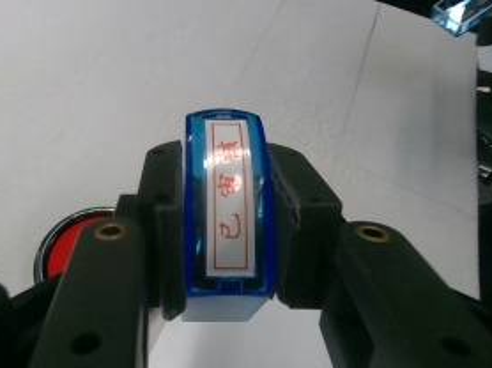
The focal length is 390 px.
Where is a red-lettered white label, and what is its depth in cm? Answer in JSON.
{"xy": [229, 204], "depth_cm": 9.4}
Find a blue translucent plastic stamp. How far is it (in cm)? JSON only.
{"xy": [229, 232], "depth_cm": 9.3}
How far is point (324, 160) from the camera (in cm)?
27.9
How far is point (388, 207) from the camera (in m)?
0.264
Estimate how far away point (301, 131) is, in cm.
29.1
